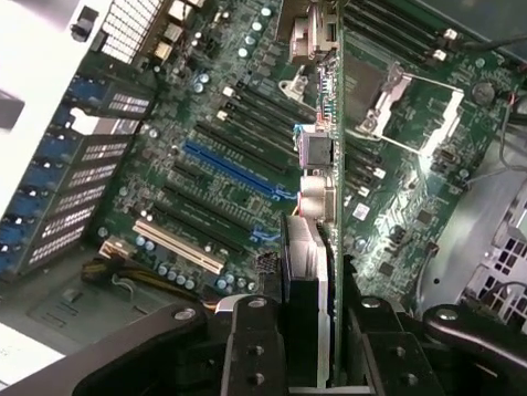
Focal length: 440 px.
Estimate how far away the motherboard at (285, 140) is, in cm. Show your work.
Real span ≈ 30.0 cm
Opposite edges: (145, 69), (445, 221)
Span in the image = sqrt((445 - 145)^2 + (221 - 69)^2) = 336 px
Depth = focal length * real span / span in the image = 440 * 30.0 / 336 = 39.3 cm
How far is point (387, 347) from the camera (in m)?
0.09
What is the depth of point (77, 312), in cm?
29.2
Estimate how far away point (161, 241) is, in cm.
37.8
